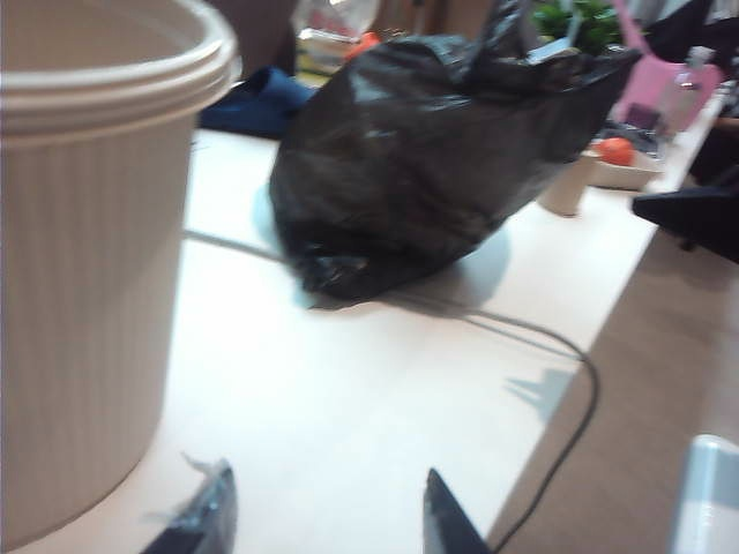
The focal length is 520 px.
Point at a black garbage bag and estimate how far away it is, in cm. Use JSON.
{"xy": [434, 135], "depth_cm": 45.4}
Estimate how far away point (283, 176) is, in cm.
54.3
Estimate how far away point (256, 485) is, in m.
0.341
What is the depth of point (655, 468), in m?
1.468
